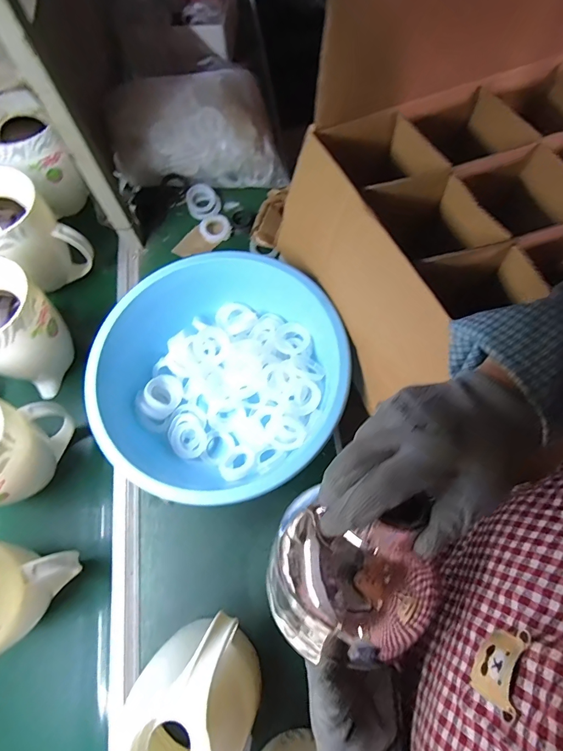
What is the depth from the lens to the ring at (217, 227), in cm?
80.8
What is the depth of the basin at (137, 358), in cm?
60.5
